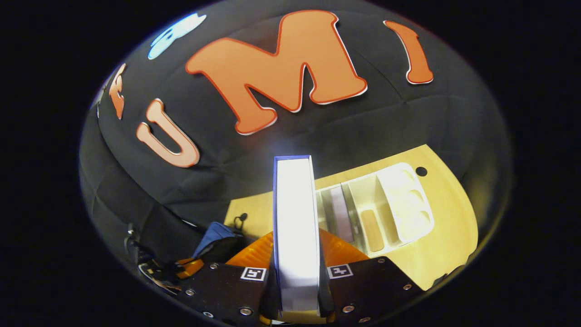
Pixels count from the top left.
Point to a book. (295, 217)
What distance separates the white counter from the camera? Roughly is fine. The camera can't see the white counter from here.
